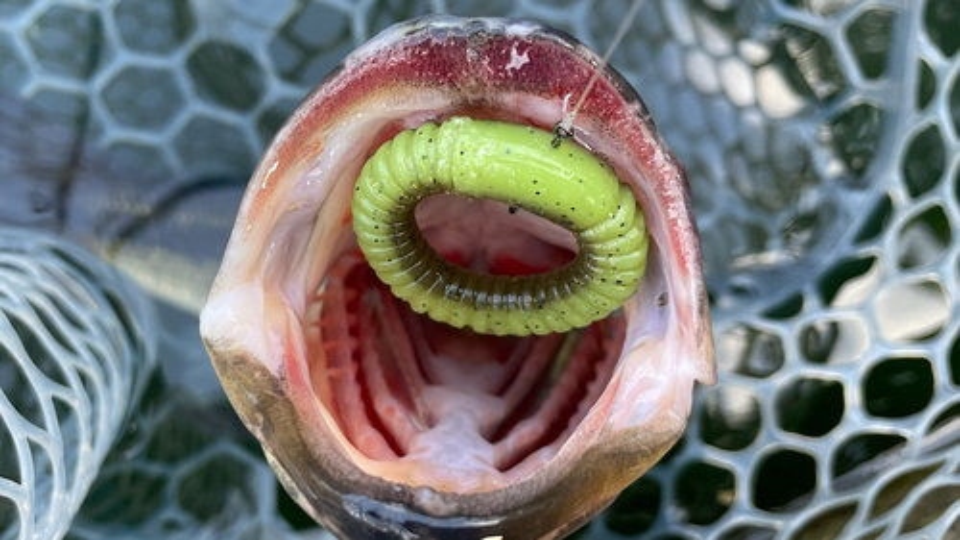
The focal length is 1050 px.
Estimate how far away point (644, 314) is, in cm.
19.0
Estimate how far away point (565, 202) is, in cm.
16.1
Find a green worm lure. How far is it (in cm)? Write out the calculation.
Position in the image: (519, 187)
Edge pixels: (358, 191), (646, 264)
Size in the image = sqrt((646 - 358)^2 + (264 - 191)^2) = 297 px
Real size ≈ 4.8 cm
Distance from the camera = focal length * real size / size in the image = 1050 * 4.8 / 297 = 17.0 cm
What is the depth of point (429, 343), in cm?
22.8
